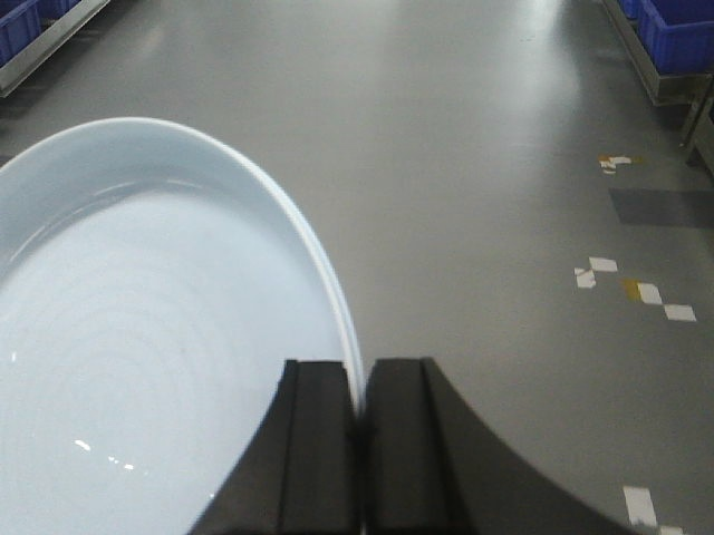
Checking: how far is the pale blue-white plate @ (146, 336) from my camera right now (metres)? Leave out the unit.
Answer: 0.16
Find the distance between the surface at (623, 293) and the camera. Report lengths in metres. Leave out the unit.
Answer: 1.43
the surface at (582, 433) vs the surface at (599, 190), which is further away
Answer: surface at (599, 190)
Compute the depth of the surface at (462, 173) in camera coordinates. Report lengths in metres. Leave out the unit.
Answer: 1.84
